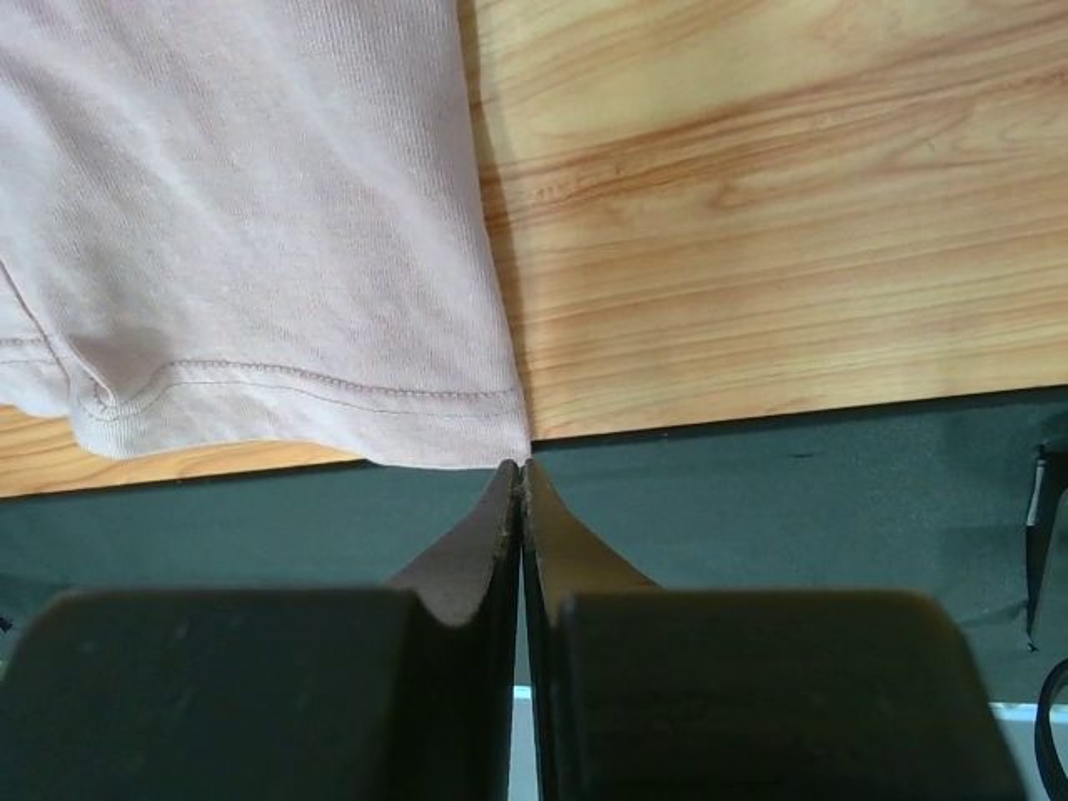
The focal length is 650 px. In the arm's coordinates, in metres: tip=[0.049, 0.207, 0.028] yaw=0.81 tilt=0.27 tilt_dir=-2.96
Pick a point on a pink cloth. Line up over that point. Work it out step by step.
Pink cloth: at (246, 246)
Spot straight below the gripper: (537, 435)
Error right in the picture: about -0.062 m
Error up in the picture: about 0.048 m
Picture right, in the arm's axes = (cos(yaw), sin(yaw)) = (cos(0.81), sin(0.81)) = (0.689, 0.724)
Picture up, in the arm's axes = (-sin(yaw), cos(yaw)) = (-0.724, 0.689)
Move = error right * picture right + error up * picture up = -0.062 * (0.689, 0.724) + 0.048 * (-0.724, 0.689) = (-0.077, -0.012) m
New position = tip + move = (0.049, 0.207) + (-0.077, -0.012) = (-0.028, 0.195) m
Length of the move = sqrt((-0.077)^2 + (-0.012)^2) = 0.078 m
Lined up before the move (within 0.02 m)? 0.078 >= 0.02, so no
